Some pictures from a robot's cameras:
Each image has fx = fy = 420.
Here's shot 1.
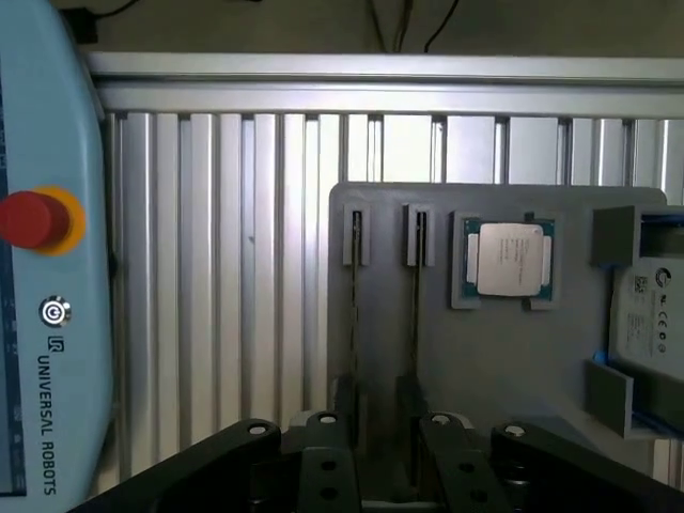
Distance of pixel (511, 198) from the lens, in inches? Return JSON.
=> {"value_in": 10}
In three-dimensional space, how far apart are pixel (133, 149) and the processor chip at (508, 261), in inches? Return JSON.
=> {"value_in": 9}
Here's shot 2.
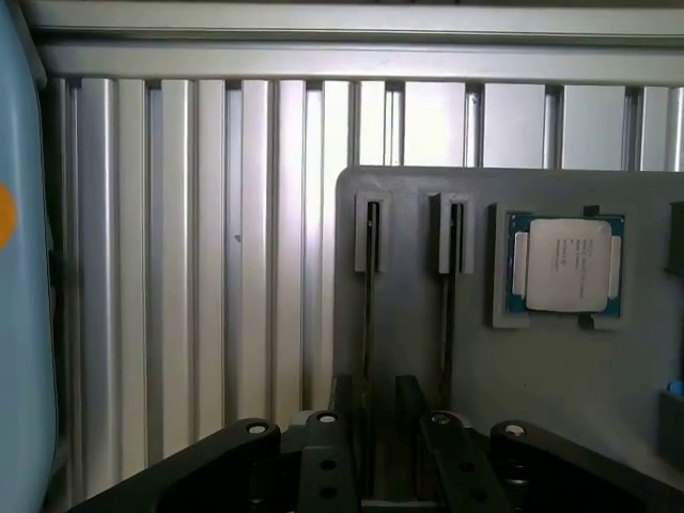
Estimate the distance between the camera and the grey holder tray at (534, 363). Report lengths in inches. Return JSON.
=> {"value_in": 8}
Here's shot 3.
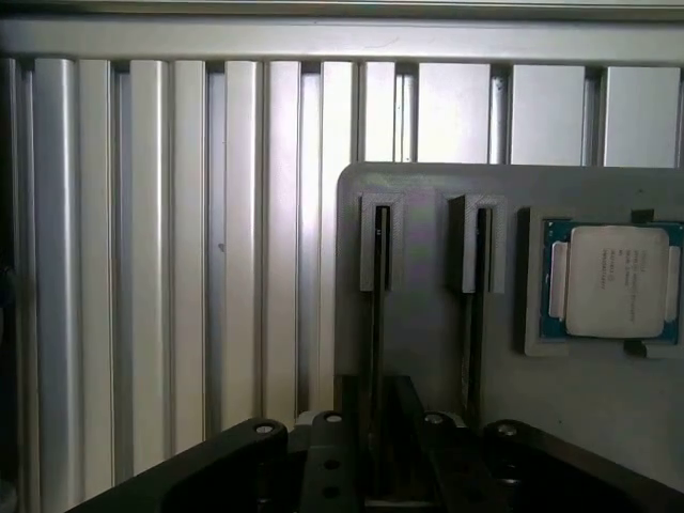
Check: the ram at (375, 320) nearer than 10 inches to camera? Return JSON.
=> {"value": true}
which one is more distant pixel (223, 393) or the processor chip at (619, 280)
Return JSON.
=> {"value": "pixel (223, 393)"}
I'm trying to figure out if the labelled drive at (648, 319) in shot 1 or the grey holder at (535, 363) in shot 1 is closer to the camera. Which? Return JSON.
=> {"value": "labelled drive"}
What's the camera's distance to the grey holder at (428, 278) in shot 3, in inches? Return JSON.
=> {"value_in": 7}
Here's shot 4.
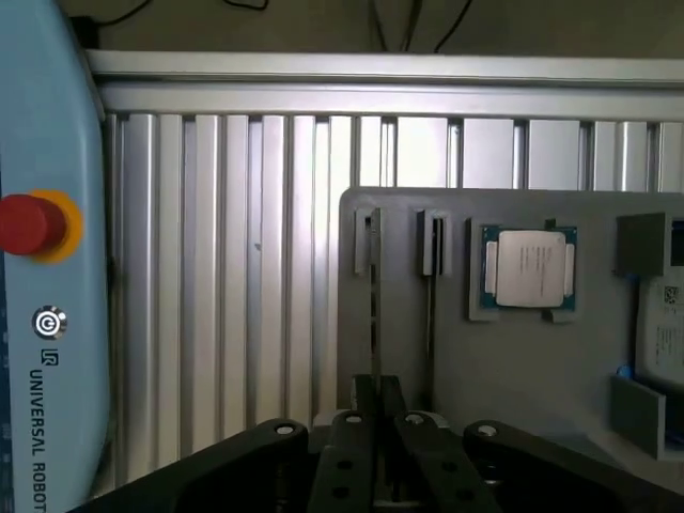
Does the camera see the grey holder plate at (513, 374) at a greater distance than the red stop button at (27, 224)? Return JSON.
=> {"value": true}
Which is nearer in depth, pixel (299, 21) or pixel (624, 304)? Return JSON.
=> {"value": "pixel (624, 304)"}
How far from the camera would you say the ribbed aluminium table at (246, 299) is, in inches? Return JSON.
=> {"value_in": 10}
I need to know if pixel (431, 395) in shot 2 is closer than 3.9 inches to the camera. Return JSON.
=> {"value": false}
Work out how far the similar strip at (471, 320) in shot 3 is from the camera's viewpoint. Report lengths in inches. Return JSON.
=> {"value_in": 7}
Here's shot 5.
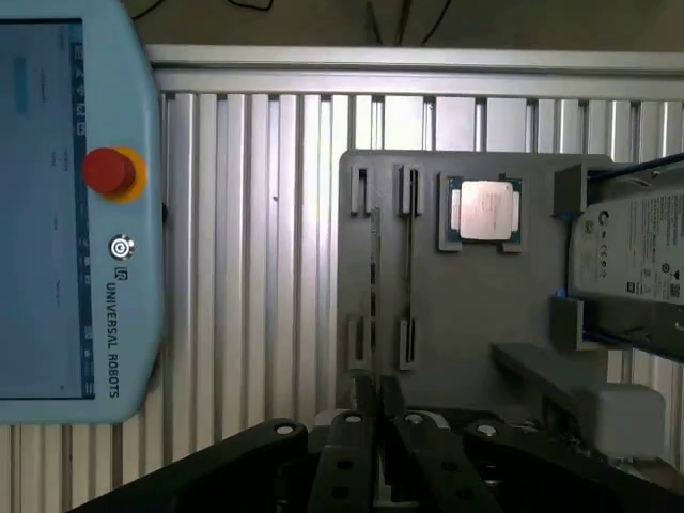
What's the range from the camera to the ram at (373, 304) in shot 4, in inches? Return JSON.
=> {"value_in": 10}
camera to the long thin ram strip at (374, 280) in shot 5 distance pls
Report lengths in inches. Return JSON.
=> {"value_in": 12}
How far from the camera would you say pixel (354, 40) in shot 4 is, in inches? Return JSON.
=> {"value_in": 42}
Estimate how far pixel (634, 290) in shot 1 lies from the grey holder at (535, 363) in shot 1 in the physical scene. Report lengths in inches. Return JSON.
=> {"value_in": 3}
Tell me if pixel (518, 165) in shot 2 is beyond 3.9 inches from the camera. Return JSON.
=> {"value": true}
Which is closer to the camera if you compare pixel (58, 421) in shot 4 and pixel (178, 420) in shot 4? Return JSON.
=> {"value": "pixel (58, 421) in shot 4"}
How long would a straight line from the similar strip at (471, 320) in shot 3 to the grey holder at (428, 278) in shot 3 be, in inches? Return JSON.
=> {"value_in": 1}
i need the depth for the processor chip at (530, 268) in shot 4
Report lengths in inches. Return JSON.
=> {"value_in": 9}
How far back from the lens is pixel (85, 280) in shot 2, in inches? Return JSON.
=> {"value_in": 8}
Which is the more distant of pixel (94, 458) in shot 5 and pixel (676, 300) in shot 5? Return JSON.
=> {"value": "pixel (94, 458) in shot 5"}
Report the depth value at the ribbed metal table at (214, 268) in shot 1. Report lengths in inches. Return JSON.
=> {"value_in": 11}
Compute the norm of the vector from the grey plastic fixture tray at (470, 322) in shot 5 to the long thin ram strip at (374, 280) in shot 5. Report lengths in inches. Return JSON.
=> {"value_in": 3}
